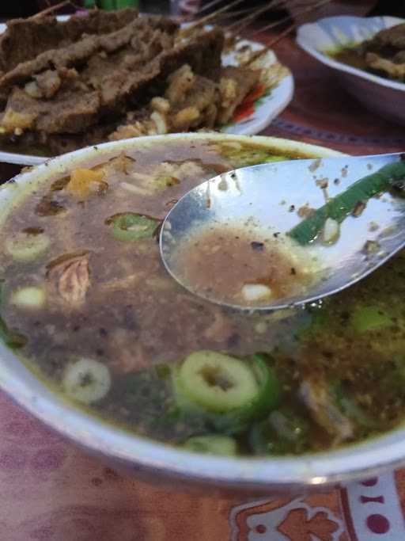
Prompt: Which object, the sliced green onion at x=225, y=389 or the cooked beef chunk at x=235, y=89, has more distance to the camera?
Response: The cooked beef chunk

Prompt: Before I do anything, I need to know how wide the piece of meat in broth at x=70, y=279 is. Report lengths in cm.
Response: Around 1.3 centimeters

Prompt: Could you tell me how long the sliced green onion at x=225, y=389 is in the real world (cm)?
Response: Around 2.4 centimeters

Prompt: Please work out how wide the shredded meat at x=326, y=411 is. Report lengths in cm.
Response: Around 0.6 centimeters

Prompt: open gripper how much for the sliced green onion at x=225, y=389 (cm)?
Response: Around 1.7 centimeters

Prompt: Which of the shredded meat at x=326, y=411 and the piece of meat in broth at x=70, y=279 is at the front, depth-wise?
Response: The shredded meat

